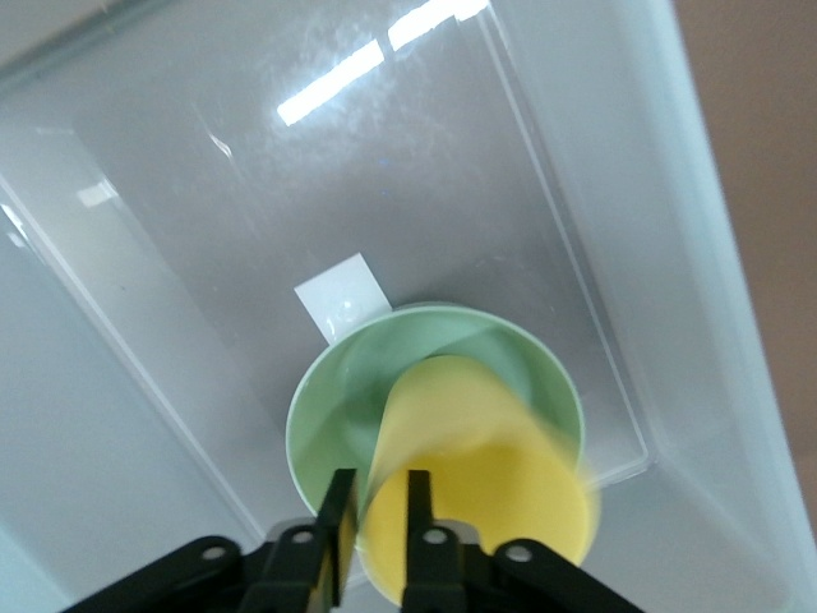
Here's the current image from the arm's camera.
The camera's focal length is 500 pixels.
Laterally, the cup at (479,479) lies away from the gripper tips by 3cm to the right.
